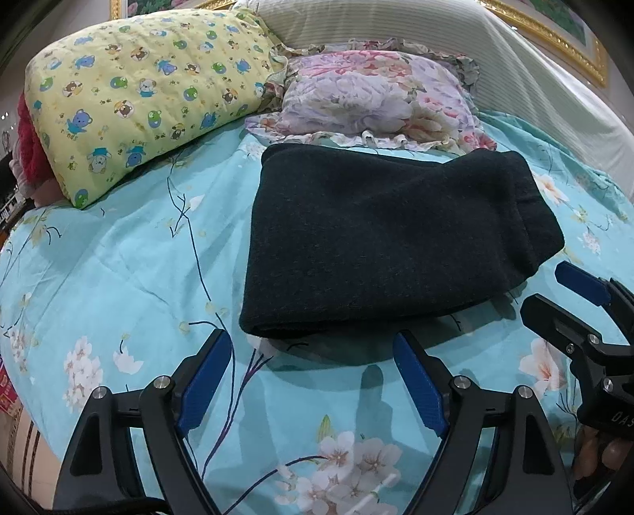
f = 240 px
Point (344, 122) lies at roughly 0.36 m from the camera.
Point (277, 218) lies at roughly 0.14 m from the camera.
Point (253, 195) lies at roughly 0.26 m from the camera.
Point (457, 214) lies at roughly 0.13 m from the camera.
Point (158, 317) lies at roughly 0.15 m from the camera.
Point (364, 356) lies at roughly 0.13 m from the camera.
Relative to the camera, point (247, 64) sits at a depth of 0.34 m.
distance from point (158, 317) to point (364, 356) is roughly 0.15 m
